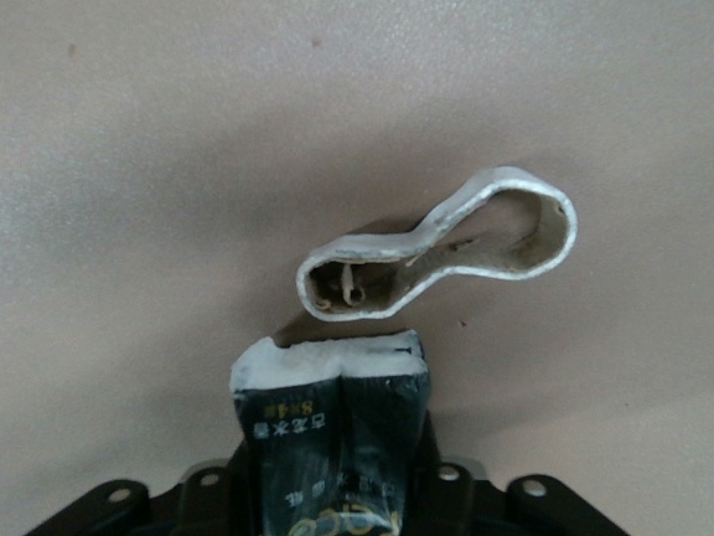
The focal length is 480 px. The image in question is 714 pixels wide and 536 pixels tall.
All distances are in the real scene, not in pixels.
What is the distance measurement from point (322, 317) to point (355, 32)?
70mm

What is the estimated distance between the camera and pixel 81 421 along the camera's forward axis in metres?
0.157

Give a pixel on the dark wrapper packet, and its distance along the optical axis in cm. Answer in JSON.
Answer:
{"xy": [336, 412], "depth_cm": 12.0}

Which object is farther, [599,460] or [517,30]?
[599,460]

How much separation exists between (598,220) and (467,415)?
7.1cm

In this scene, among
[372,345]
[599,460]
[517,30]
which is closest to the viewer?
[517,30]

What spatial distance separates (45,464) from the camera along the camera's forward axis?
0.164 meters

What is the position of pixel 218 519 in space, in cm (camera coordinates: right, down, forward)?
(-2.7, 5.0, 9.6)

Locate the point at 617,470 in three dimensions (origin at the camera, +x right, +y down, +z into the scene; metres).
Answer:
(0.088, 0.068, 0.158)

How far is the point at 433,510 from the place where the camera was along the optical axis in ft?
0.321

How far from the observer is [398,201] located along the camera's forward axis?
0.421 ft

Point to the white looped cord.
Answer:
[412,248]

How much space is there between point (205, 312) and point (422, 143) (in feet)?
0.257

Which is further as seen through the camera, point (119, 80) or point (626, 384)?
point (626, 384)

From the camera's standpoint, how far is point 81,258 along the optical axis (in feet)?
0.449

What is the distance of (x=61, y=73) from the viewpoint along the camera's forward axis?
0.119m

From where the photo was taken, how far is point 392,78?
0.117 meters

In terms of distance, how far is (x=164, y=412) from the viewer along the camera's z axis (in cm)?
15.5

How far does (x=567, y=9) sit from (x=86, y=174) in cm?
12.8
